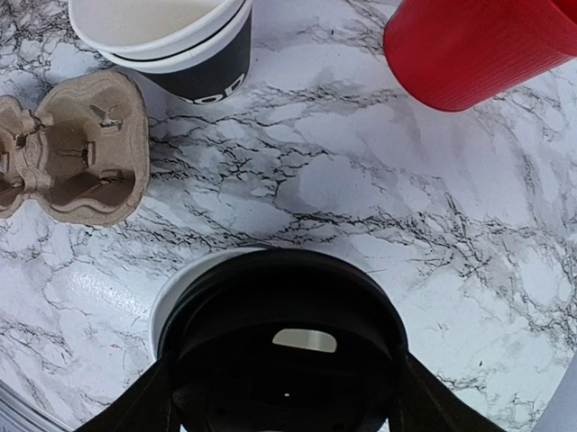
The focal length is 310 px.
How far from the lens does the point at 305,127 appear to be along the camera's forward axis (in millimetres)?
225

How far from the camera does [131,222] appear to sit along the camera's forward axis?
0.224 meters

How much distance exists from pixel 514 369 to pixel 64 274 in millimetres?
459

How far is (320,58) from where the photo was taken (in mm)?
222

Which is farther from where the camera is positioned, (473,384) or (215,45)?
(473,384)

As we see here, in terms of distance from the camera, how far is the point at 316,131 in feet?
0.738

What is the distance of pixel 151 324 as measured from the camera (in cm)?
22.1

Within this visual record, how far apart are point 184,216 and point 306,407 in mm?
174

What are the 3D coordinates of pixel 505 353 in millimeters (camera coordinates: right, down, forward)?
(231, 144, 240)

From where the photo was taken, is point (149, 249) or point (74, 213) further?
point (149, 249)

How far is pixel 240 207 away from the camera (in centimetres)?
22.6

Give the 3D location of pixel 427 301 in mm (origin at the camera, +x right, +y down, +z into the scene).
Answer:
(123, 73, 234)

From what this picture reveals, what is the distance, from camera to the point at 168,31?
96mm

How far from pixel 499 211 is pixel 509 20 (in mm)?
185

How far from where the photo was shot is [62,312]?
226 mm

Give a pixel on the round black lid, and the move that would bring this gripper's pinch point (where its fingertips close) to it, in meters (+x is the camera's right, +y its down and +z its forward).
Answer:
(285, 351), offset (0.000, -0.015, -0.017)

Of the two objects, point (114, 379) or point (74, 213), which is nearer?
point (74, 213)

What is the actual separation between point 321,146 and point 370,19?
0.408ft
